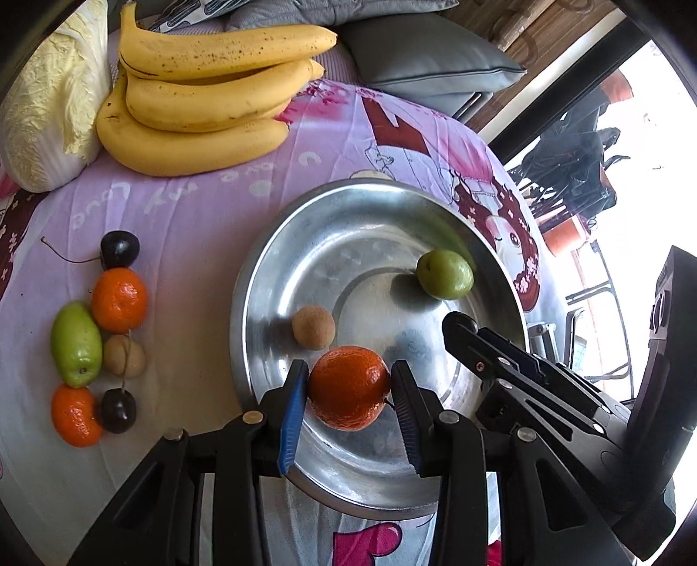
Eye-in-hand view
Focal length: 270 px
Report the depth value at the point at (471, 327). about 6.1 in
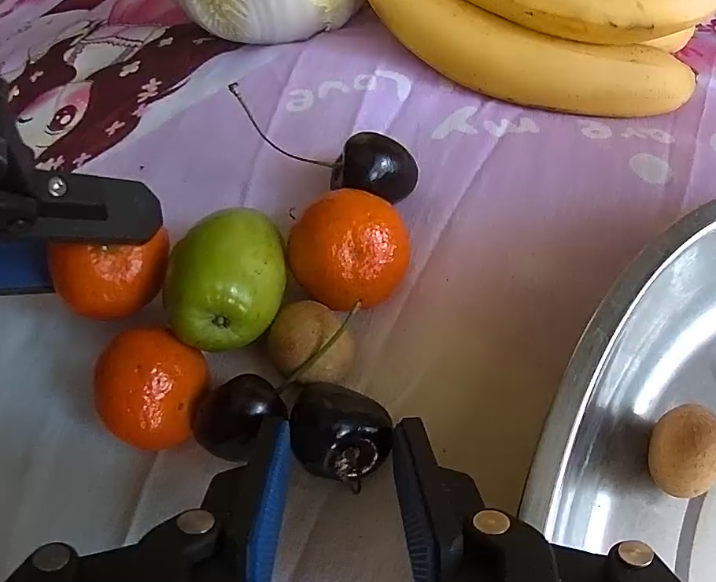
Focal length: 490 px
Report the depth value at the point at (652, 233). about 6.0 in
